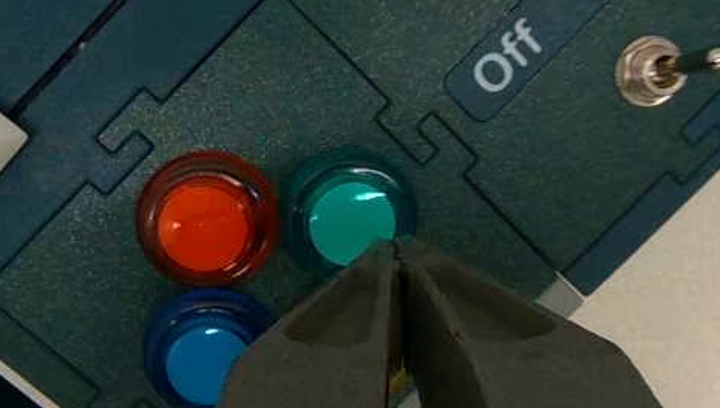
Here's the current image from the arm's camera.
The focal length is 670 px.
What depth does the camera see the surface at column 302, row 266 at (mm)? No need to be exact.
160 mm

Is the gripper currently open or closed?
The gripper is closed, with its fingertips together.

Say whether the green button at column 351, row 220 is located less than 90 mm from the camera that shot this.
no

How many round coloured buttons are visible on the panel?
Three buttons.

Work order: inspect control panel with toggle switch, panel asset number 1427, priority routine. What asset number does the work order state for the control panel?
The work order states asset number 1427.

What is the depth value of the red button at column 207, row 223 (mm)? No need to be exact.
149 mm

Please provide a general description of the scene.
A dark gripper is positioned over a dark green panel bearing red, green and blue round buttons. The panel also has a label reading "Off" and a metal toggle switch, and a pale surface is visible beyond its edge.

